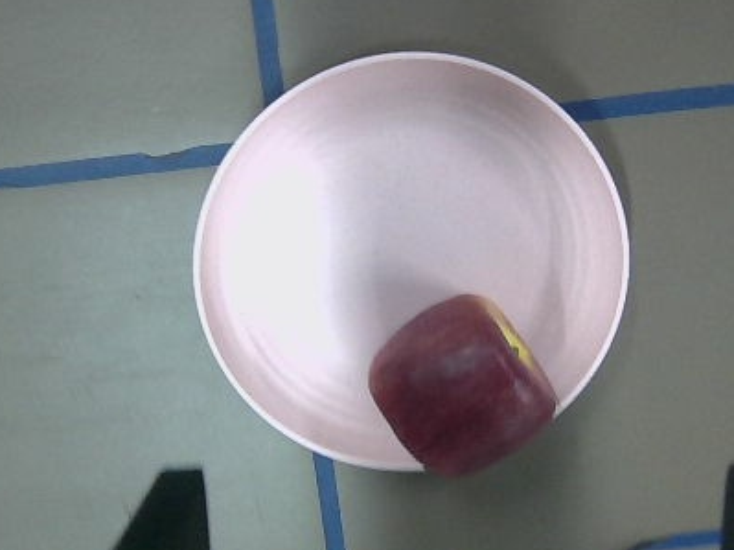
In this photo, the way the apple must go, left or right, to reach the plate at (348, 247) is left.
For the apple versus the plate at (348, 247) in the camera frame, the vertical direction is down.
